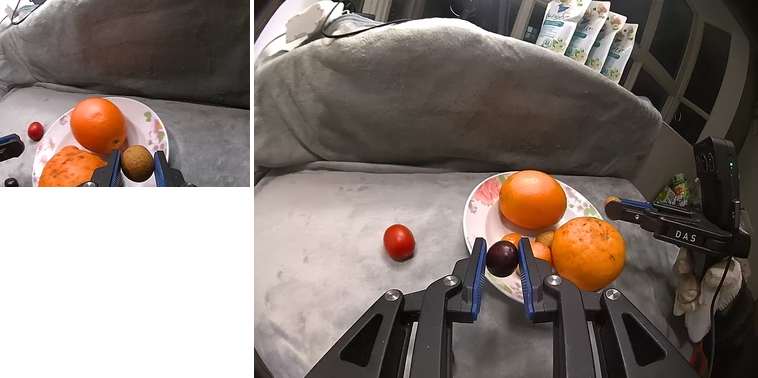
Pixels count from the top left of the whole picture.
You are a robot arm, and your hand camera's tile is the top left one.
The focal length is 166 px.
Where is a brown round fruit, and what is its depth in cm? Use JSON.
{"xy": [137, 163], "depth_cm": 10.9}
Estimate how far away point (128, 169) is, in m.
0.11
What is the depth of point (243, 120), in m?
0.19
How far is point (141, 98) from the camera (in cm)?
27.7
